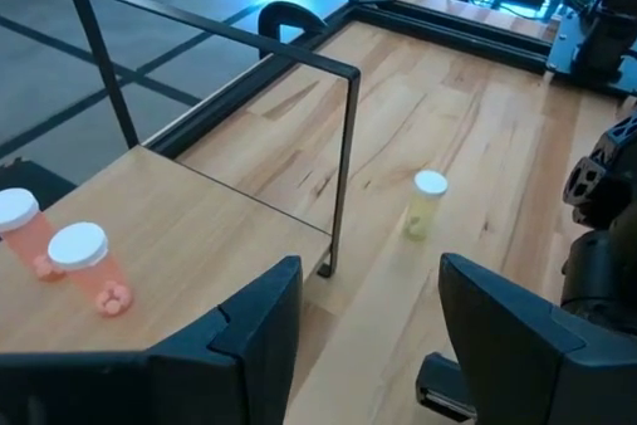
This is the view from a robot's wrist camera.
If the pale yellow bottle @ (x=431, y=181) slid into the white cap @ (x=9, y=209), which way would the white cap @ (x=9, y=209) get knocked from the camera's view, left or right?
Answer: left
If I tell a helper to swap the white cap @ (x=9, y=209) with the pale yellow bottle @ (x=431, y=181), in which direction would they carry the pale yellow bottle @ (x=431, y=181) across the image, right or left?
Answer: left
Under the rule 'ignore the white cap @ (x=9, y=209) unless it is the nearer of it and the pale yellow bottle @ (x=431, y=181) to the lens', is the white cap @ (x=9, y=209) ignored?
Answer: no
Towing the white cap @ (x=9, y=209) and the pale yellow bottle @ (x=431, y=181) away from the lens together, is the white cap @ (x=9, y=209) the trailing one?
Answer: yes
